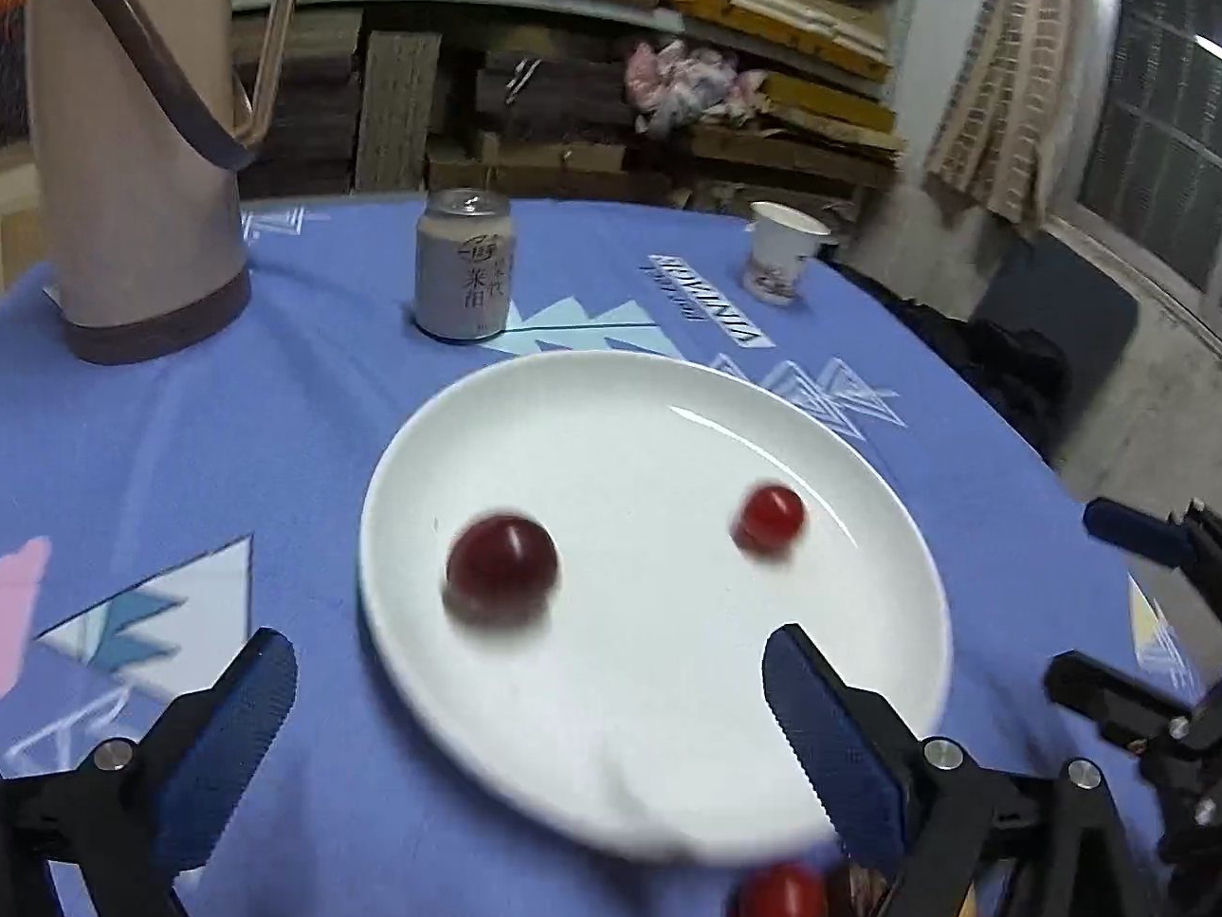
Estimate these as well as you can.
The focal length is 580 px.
Can you estimate how wide the can @ (x=465, y=264) actually is?
(a) 6.2 cm
(b) 3.5 cm
-> a
how far is it the cup @ (x=785, y=254) to the plate @ (x=861, y=486)
(a) 28.7 cm
(b) 43.2 cm
(c) 12.6 cm
(d) 19.0 cm
-> a
Which of the can @ (x=465, y=264) and the plate @ (x=861, y=486) is at the front, depth-wise?
(a) the plate
(b) the can
-> a
Which is nearer to the camera, would you say: the flask @ (x=136, y=107) or the cup @ (x=785, y=254)?
(a) the cup
(b) the flask
-> b
